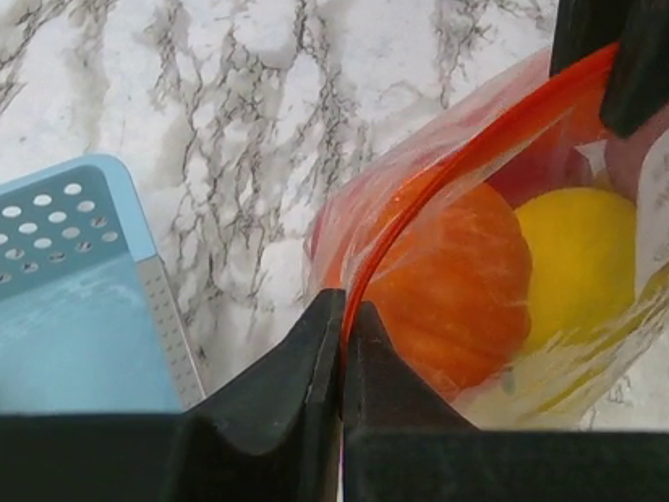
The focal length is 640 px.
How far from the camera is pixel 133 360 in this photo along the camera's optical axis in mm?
346

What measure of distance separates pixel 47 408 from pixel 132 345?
0.169 feet

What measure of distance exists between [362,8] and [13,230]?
272 mm

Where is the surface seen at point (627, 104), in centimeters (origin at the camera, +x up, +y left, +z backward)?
(3.3, -6.6, -13.8)

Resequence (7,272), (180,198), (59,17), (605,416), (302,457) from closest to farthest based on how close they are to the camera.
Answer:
(302,457), (605,416), (7,272), (180,198), (59,17)

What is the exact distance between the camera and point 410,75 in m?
0.420

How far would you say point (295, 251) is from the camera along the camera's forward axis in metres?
0.370

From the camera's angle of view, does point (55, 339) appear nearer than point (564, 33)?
No

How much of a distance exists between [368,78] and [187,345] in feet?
0.774

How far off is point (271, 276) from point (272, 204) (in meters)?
0.046

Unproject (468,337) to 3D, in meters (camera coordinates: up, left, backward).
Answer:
(-0.024, -0.037, -0.173)

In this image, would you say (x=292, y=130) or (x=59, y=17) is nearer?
(x=292, y=130)

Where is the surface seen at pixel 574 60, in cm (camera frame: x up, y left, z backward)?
(4.5, -5.7, -14.6)

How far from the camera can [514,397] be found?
0.200m

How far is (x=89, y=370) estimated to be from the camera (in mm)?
345

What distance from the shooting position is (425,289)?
0.162 m

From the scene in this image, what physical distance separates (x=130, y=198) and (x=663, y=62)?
231 millimetres

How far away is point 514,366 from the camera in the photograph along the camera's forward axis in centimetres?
19.0

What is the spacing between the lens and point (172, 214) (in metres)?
0.385

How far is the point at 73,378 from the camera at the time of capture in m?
0.344

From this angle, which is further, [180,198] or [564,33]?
[180,198]

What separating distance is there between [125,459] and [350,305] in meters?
0.093

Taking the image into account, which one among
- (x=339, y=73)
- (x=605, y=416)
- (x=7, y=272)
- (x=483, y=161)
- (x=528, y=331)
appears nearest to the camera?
(x=483, y=161)
